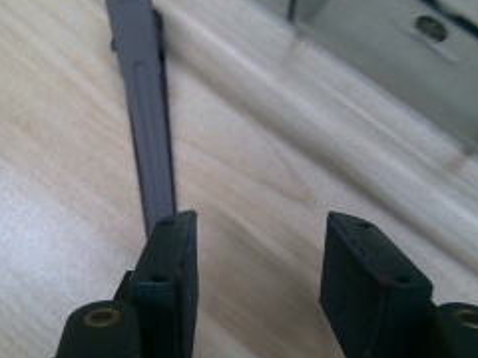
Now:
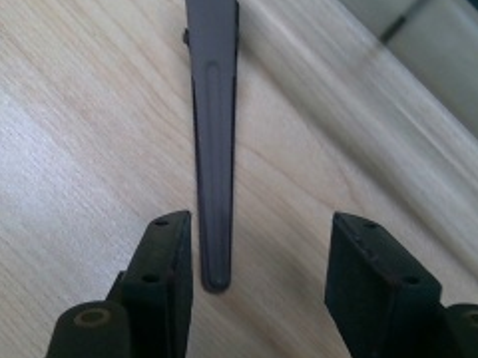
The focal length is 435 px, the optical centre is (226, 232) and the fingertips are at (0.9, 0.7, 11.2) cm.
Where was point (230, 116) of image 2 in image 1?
[162, 110]
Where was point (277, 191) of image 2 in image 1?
[218, 178]
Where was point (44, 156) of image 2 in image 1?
out of view
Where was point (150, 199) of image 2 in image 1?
[95, 201]
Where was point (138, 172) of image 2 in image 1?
[82, 176]
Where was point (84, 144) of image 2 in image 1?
[29, 157]
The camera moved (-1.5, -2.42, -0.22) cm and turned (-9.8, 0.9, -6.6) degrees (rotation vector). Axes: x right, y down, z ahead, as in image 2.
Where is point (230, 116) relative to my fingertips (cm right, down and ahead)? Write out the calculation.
Same point in image 1: (162, 110)
Lens distortion: small
With the camera's turn undone = (162, 110) rotated by (9.8, -0.9, 6.6) degrees = (170, 17)
Shift in y = 17 - 116 = -99 px
Pixels from centre = 17 - 232 = -215 px
Depth = (focal length × move down - pixels from centre × move ahead) / shift = (435 × (-2.42) - (-215) × (-0.22)) / (-99) = (-1052.7 - 47.3) / (-99) = -1100 / (-99) = 11.1 cm
Right of the camera = (x - centre x) × depth / focal length = (230 - 226) × 11.1 / 435 = 0.1 cm
Down from the camera = (y - centre y) × depth / focal length = (116 - 232) × 11.1 / 435 = -3.0 cm
Offset = (right, down, depth) - fingertips = (0.1, -3.0, 11.1) - (0.9, 0.7, 11.2) = (-0.8, -3.7, -0.1) cm
Between the fingers? no
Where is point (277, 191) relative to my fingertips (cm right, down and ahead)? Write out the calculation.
Same point in image 1: (218, 178)
Lens distortion: small
With the camera's turn undone = (218, 178) rotated by (9.8, -0.9, 6.6) degrees = (222, 99)
Shift in y = 99 - 191 = -92 px
Pixels from centre = 99 - 232 = -133 px
Depth = (focal length × move down - pixels from centre × move ahead) / shift = (435 × (-2.42) - (-133) × (-0.22)) / (-92) = (-1052.7 - 29.26) / (-92) = -1081.96 / (-92) = 11.8 cm
Right of the camera = (x - centre x) × depth / focal length = (277 - 226) × 11.8 / 435 = 1.4 cm
Down from the camera = (y - centre y) × depth / focal length = (191 - 232) × 11.8 / 435 = -1.1 cm
Offset = (right, down, depth) - fingertips = (1.4, -1.1, 11.8) - (0.9, 0.7, 11.2) = (0.5, -1.8, 0.6) cm
Between the fingers? maybe
